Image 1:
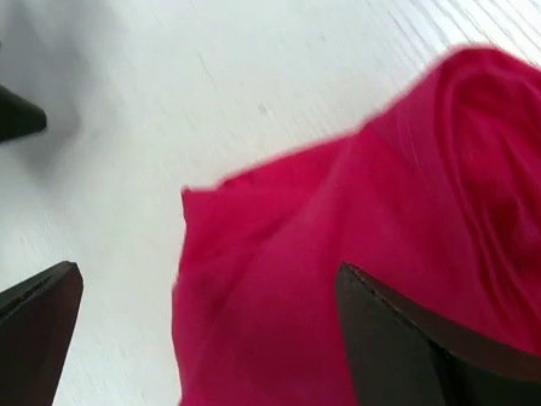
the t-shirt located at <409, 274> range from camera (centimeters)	18.1
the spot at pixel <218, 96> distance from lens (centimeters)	26.1
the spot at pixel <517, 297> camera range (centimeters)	17.3
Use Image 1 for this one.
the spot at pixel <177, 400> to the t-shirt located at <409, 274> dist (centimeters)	17.5
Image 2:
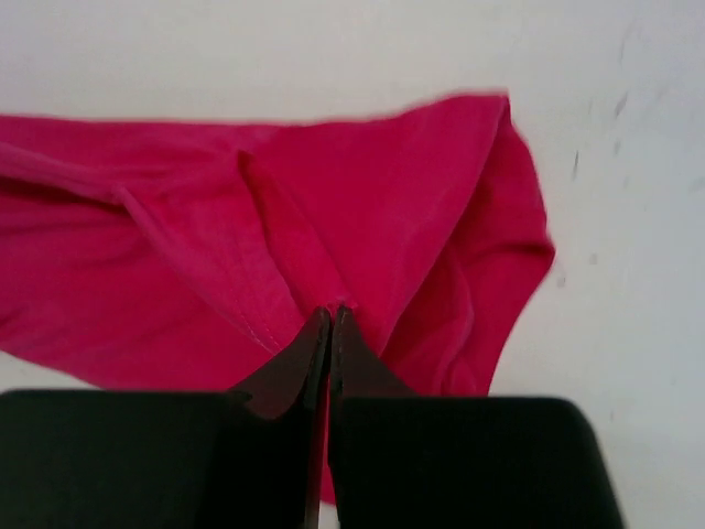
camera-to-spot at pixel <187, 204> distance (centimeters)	25.9
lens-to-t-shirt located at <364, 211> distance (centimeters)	24.8
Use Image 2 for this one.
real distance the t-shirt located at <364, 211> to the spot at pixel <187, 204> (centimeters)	10.7
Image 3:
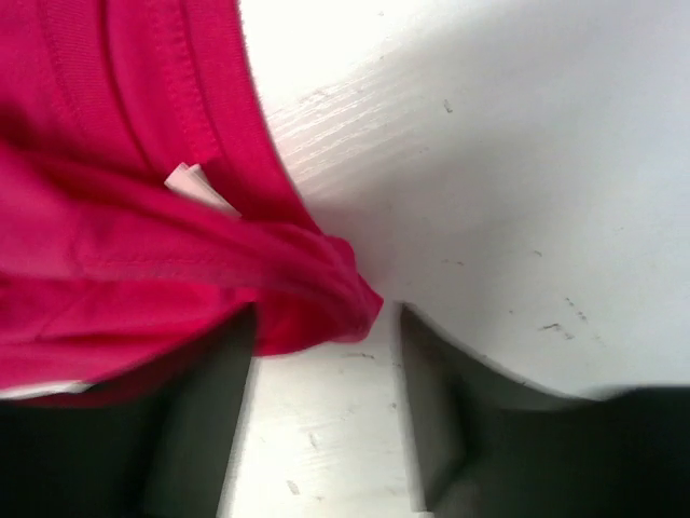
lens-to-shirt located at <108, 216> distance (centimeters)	14.0
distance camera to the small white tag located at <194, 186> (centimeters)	14.8
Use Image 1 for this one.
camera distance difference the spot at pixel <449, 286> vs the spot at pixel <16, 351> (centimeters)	7.8
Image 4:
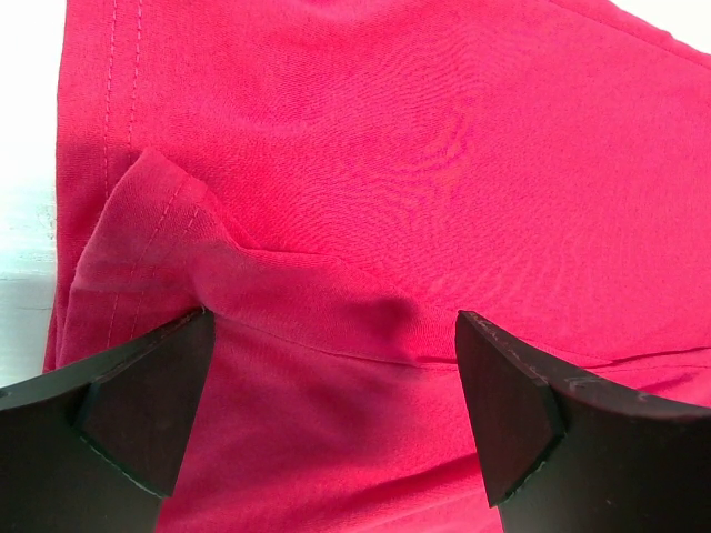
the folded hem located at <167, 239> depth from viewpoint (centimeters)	12.7
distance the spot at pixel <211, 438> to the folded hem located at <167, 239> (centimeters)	7.6
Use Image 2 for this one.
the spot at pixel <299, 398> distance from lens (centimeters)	7.5
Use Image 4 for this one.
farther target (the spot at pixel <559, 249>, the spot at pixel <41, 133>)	spot at pixel <559, 249>
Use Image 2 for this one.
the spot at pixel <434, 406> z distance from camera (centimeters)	3.3
